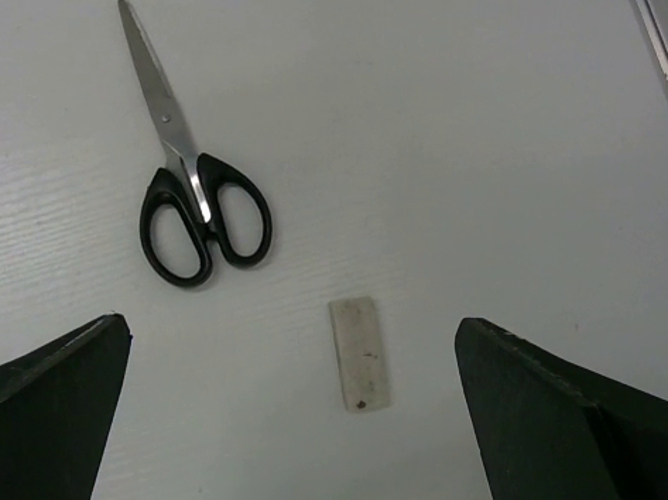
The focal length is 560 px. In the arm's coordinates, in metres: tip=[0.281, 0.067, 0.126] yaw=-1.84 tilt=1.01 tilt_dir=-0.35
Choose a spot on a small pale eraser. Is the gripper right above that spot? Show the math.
Small pale eraser: pixel (355, 321)
Going straight down, the gripper lands at: (262, 333)
Gap right in the picture ≈ 0.044 m
Gap up in the picture ≈ 0.005 m
Picture right, in the arm's axes = (cos(yaw), sin(yaw)) = (cos(-1.84), sin(-1.84)) = (-0.266, -0.964)
Picture up, in the arm's axes = (-sin(yaw), cos(yaw)) = (0.964, -0.266)
Move = gap right · picture right + gap up · picture up = 0.044 · (-0.266, -0.964) + 0.005 · (0.964, -0.266) = (-0.007, -0.044) m
Goal = tip + move = (0.281, 0.067) + (-0.007, -0.044) = (0.274, 0.023) m
Distance to move = √((-0.007)² + (-0.044)²) = 0.045 m
Lined up (within 0.02 m)? 0.045 ≥ 0.02, so no
